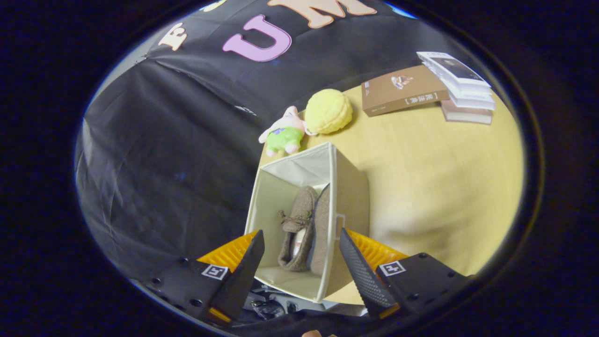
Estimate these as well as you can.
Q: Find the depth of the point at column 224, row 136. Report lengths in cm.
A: 82.2 cm
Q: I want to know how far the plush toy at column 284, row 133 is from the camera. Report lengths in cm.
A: 51.9 cm
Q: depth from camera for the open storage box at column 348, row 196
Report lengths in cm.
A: 22.1 cm
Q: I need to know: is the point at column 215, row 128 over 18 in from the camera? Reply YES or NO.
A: YES
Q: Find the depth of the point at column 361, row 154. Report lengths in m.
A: 0.381 m
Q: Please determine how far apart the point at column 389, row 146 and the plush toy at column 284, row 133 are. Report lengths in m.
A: 0.344 m
